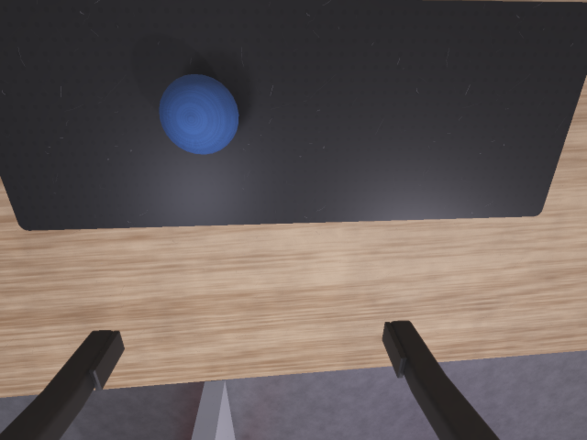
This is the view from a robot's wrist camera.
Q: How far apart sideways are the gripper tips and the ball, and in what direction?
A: Close to 2.0 inches left.
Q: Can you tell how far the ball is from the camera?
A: Maybe 9.6 inches.
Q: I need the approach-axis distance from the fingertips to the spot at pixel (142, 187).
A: Roughly 8.7 inches ahead of the tips.
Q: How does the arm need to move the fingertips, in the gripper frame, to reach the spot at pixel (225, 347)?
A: Shift 2.6 inches left, 9.2 inches down and 8.5 inches forward.
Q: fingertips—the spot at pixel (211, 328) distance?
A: Estimated at 12.1 inches.
